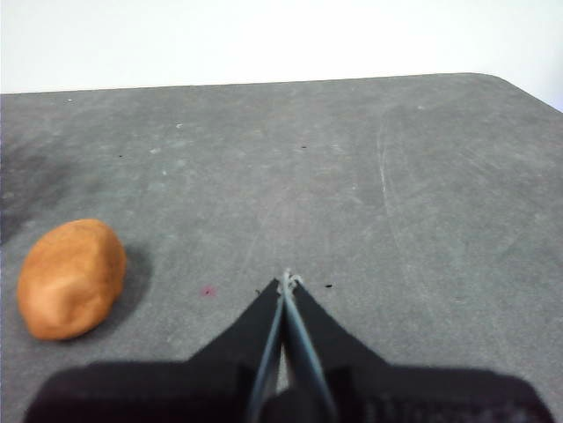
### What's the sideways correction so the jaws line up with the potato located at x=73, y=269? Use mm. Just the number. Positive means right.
-128

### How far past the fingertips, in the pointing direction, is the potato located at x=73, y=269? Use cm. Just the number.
9.5

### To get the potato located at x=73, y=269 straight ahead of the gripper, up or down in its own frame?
down

